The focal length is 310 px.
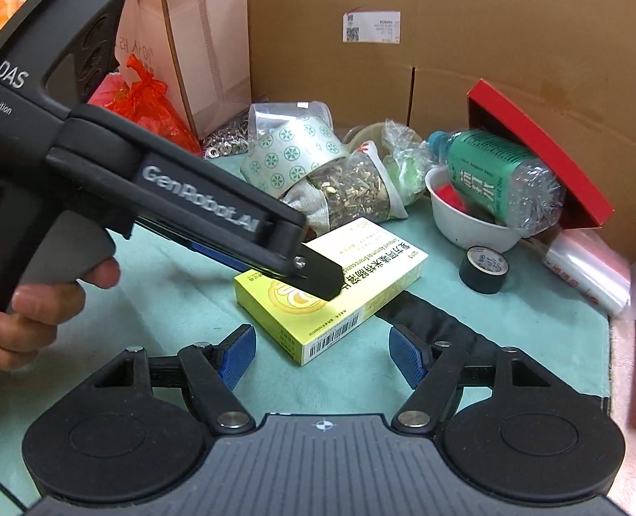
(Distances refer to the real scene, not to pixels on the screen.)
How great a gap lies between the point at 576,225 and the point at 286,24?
0.438 metres

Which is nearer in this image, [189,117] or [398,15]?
[398,15]

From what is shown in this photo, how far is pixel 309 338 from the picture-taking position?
0.152 m

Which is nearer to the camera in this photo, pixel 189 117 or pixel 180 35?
pixel 180 35

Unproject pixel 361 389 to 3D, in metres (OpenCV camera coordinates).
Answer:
(0.023, 0.069, 0.150)

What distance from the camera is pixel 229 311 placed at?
19.0cm

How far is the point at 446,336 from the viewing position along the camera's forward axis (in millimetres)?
179

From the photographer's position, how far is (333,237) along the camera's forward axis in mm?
195

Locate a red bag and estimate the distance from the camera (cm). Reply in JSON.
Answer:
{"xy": [147, 101], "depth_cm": 33.9}

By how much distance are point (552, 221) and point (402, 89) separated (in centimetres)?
22.1

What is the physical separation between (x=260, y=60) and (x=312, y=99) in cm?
12.6

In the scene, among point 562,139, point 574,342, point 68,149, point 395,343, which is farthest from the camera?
point 562,139

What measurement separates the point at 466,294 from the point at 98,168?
0.230 metres

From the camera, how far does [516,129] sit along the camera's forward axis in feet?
0.552

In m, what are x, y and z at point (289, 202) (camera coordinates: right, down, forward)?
(-0.022, -0.044, 0.237)

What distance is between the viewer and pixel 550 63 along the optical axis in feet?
0.603

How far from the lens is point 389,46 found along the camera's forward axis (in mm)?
287

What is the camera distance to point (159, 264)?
0.727 ft
